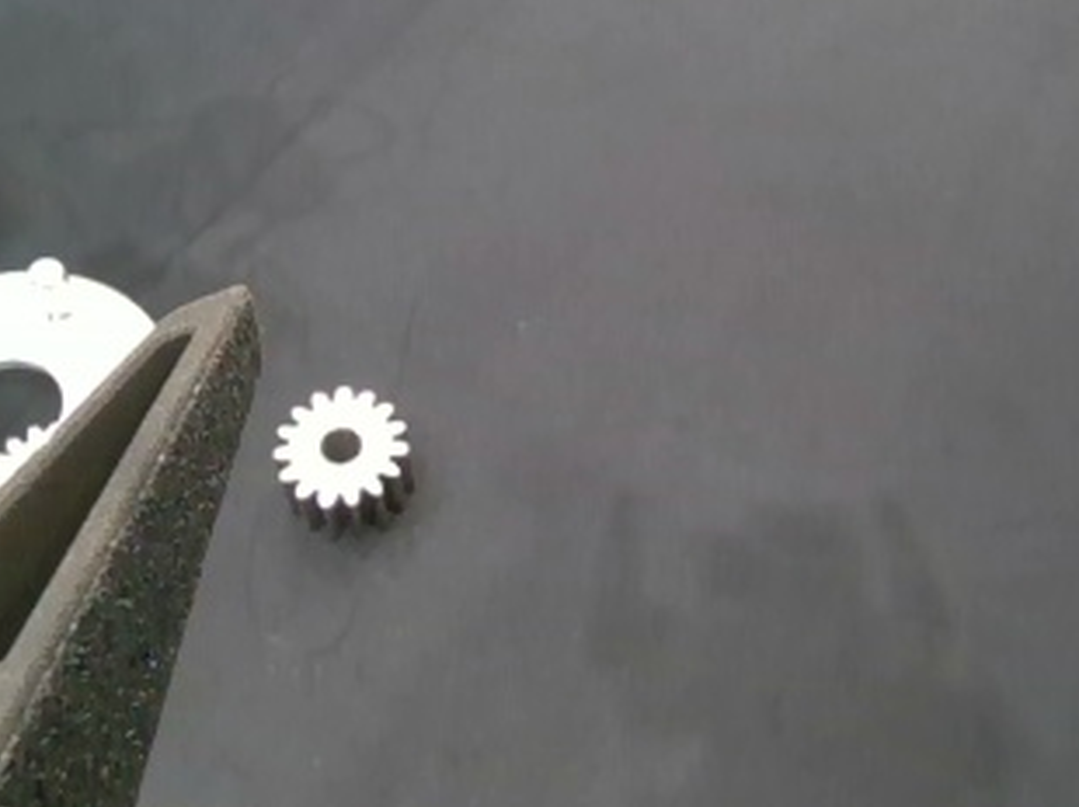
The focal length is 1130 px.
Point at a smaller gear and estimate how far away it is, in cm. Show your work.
Location: (349, 474)
Opposite edges: (335, 391), (351, 522)
Size in pixels = sqrt((351 - 335)^2 + (522 - 391)^2) = 132 px
True size: about 5.2 cm
Depth = focal length * true size / size in pixels = 1130 * 5.2 / 132 = 44.5 cm
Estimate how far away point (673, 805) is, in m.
0.402
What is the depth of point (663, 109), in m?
0.571
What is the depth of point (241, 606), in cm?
42.8
